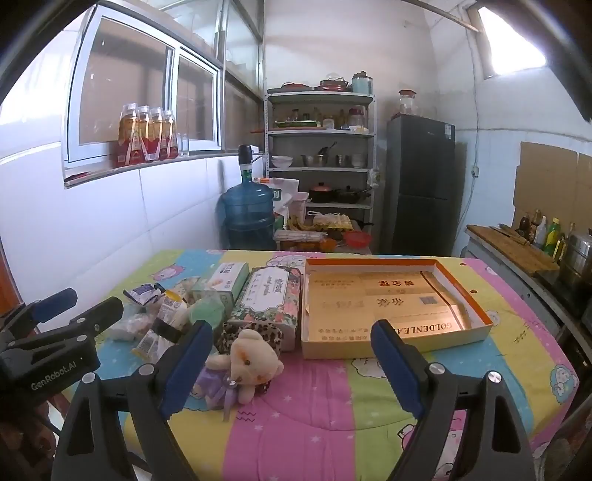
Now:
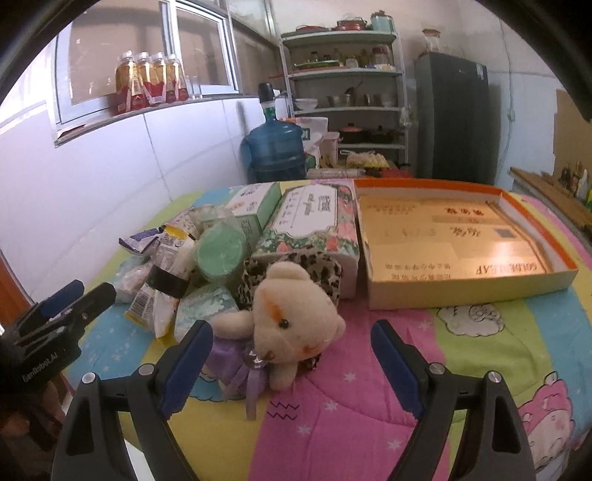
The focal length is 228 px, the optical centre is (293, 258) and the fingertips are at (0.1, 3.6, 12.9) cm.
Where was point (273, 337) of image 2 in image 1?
[241, 369]
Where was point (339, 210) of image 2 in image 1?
[287, 292]
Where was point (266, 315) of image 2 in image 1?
[238, 357]
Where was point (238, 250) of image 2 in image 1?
[219, 316]
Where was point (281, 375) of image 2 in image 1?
[245, 393]
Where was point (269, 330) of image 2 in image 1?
[239, 366]
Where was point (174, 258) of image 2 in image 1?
[173, 315]
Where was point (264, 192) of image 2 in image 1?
[237, 273]
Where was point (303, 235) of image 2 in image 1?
[261, 310]
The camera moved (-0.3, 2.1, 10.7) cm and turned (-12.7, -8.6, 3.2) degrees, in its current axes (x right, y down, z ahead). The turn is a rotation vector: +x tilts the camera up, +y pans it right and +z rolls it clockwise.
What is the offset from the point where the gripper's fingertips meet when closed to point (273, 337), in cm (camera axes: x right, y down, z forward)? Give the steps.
Match in image 1: (241, 369)
Lens distortion: too large to triangulate
Depth ≈ 11.5 cm
Right of the camera ≈ -1.1 cm
Down from the camera ≈ 4.2 cm
Offset = (right, down, depth) - fingertips = (-1.1, 4.2, 11.5) - (0.1, 3.6, 12.9) = (-1.2, 0.6, -1.4) cm
Between the fingers? yes
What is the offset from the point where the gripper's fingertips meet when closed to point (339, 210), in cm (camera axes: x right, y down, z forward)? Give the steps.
Match in image 1: (287, 292)
Lens distortion: too large to triangulate
Depth ≈ 20.6 cm
Right of the camera ≈ 4.4 cm
Down from the camera ≈ -4.4 cm
Offset = (right, down, depth) - fingertips = (4.4, -4.4, 20.6) - (0.1, 3.6, 12.9) = (4.3, -8.0, 7.7) cm
Between the fingers? no
